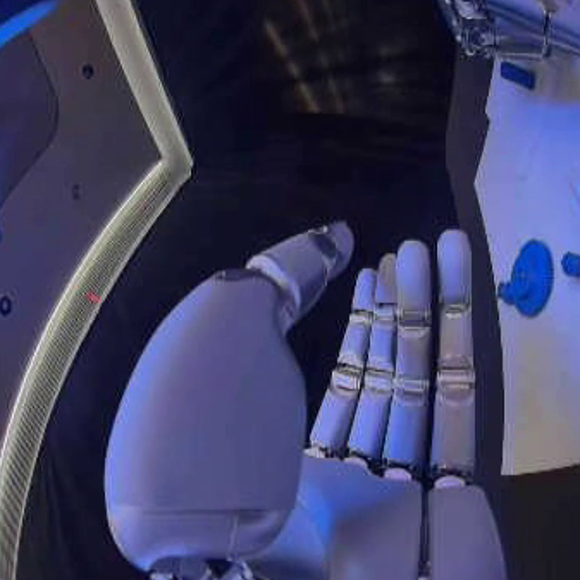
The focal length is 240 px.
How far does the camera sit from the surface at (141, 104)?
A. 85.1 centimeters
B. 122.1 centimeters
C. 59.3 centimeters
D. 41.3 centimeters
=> B.
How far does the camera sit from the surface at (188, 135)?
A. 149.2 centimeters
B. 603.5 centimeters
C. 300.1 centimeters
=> A.
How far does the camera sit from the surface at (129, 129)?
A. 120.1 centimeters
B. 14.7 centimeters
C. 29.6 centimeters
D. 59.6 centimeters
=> A.
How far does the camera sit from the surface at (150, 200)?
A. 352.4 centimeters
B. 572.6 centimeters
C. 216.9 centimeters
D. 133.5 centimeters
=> D.
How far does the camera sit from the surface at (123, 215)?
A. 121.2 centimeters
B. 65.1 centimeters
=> A.
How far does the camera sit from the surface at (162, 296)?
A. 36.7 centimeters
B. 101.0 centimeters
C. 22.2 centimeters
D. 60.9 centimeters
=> B.
